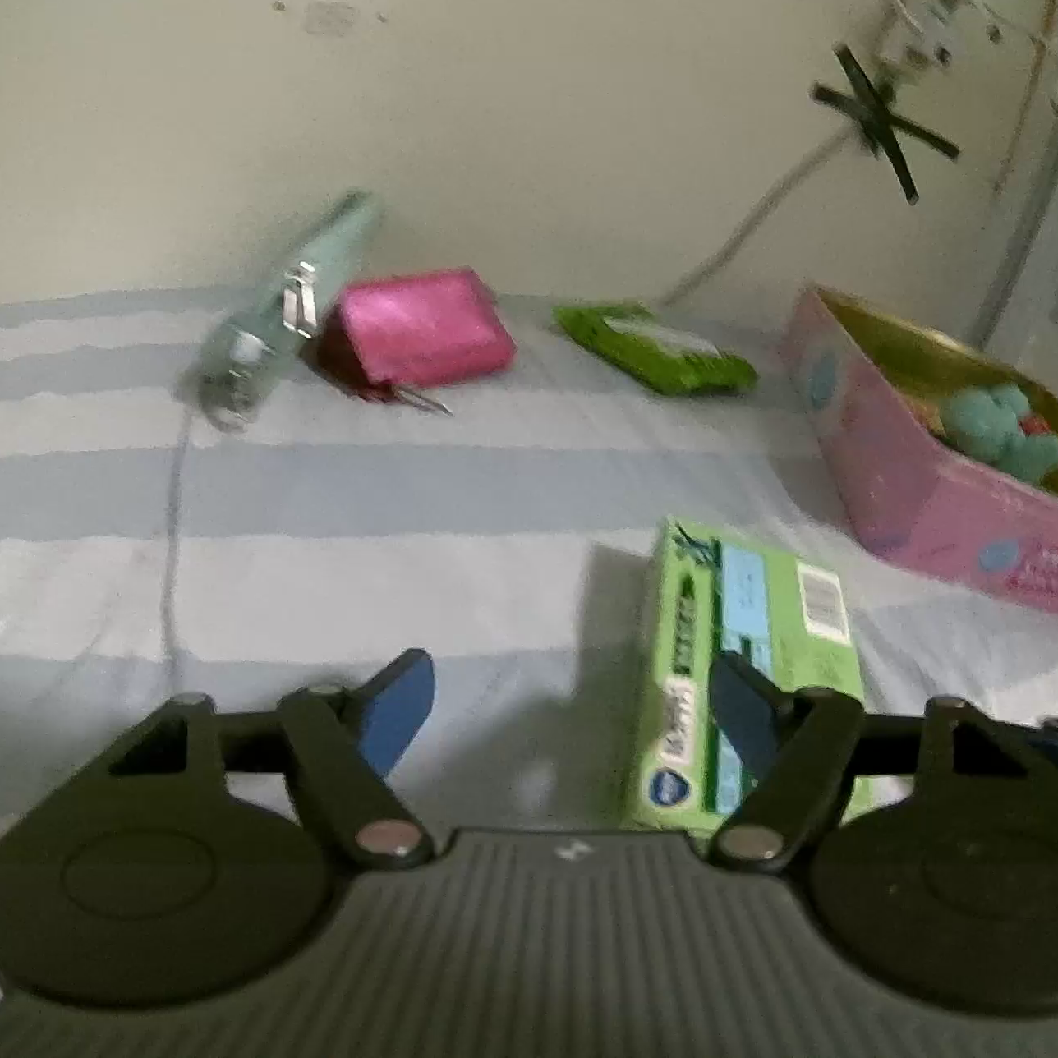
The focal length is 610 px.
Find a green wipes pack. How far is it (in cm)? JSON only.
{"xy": [659, 347], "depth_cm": 36.5}
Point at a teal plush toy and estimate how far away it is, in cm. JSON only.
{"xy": [1004, 430], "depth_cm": 38.5}
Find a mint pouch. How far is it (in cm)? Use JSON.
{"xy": [289, 310], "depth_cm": 22.7}
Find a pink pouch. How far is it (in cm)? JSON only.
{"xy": [420, 327], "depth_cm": 30.5}
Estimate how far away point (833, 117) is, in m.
0.44
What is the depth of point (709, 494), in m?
0.29
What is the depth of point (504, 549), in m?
0.23
